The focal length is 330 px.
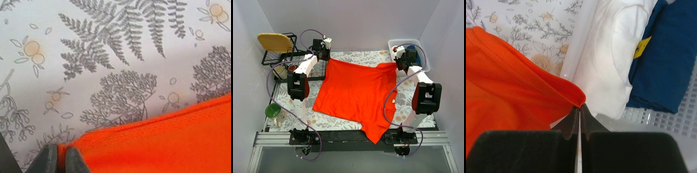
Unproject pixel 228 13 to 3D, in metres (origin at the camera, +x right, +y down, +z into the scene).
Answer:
(0.091, -0.060, 0.295)

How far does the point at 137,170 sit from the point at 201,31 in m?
0.127

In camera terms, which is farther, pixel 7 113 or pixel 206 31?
pixel 206 31

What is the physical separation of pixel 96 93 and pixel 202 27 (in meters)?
0.104

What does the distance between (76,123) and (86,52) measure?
58mm

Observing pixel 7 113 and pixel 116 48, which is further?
pixel 116 48

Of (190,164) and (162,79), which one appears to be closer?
(190,164)

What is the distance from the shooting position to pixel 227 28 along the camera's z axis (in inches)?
11.54

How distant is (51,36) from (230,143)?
162mm

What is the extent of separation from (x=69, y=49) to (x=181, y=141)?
0.370ft

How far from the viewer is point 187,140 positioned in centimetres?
25.8

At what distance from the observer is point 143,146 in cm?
25.0

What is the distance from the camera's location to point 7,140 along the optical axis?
25.1cm

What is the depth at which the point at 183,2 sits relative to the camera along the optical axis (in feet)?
0.946

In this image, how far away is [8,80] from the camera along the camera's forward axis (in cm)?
25.5

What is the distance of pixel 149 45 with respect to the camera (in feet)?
0.917

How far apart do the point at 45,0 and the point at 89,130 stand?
0.111 meters

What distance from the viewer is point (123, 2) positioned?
0.279 metres

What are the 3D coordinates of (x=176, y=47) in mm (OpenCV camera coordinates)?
(49, -31, 284)

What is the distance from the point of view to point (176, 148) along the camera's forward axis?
25.5 cm

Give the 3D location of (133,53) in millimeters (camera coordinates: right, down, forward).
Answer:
(13, -26, 276)
